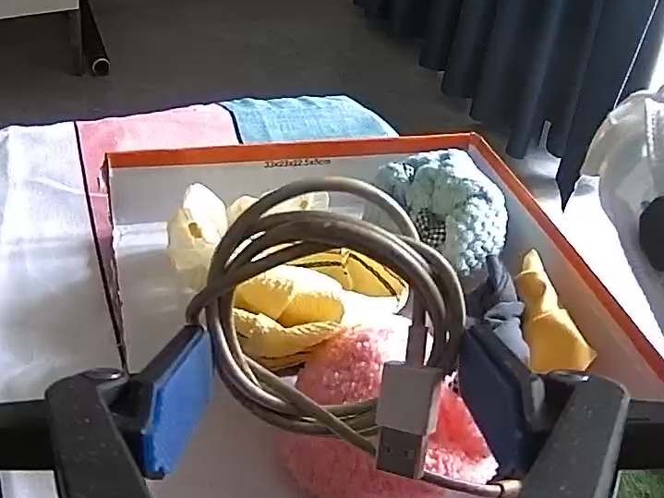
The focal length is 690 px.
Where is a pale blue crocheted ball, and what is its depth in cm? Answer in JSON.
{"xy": [460, 215], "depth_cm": 33.8}
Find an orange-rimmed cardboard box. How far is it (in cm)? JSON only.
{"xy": [229, 482], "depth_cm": 24.7}
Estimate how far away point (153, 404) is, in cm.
10.5
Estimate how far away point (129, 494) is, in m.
0.070
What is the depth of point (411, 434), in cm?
13.7
